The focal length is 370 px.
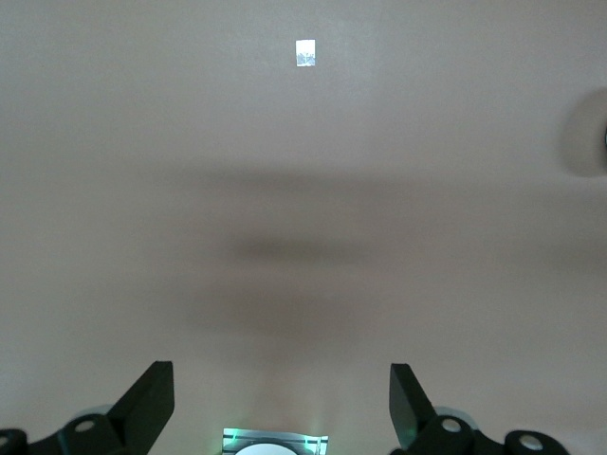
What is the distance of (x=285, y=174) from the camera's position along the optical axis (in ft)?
1.720

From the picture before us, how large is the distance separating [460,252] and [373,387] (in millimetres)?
287

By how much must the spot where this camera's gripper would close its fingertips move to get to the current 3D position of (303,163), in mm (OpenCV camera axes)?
(7, -158, 354)

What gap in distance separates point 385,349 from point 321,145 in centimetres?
35.9

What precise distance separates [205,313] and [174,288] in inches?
2.51

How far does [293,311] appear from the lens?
601mm

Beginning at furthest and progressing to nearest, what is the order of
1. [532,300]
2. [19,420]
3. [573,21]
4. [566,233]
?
[19,420], [532,300], [566,233], [573,21]

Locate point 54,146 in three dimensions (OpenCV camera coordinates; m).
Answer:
(-0.354, -0.120, 0.512)

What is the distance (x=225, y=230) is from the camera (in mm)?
554

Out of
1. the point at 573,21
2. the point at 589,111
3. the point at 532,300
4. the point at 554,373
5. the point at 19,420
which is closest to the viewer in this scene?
the point at 573,21

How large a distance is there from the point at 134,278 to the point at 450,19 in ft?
1.906

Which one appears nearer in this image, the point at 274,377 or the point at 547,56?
the point at 547,56

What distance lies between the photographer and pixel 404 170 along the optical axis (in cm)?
52.1

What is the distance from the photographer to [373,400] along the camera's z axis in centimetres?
66.5

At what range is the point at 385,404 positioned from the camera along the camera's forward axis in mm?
667

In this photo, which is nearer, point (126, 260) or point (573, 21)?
point (573, 21)

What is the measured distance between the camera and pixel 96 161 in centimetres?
51.9

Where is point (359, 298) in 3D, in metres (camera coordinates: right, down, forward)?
(0.086, 0.107, 0.592)

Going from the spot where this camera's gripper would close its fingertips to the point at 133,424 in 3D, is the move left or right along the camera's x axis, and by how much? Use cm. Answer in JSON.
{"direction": "left", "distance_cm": 4.5}

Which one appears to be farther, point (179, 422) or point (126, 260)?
point (179, 422)

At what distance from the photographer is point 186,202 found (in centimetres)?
53.9

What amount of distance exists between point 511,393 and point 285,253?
1.598 ft

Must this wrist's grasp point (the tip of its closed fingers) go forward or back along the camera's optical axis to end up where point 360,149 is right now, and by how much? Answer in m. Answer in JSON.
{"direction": "forward", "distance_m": 0.348}

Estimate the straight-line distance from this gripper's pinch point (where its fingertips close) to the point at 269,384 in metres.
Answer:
0.536

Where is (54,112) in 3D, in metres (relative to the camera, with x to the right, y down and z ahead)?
(-0.343, -0.163, 0.496)

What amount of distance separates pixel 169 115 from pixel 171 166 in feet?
0.229

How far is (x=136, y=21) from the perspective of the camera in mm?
460
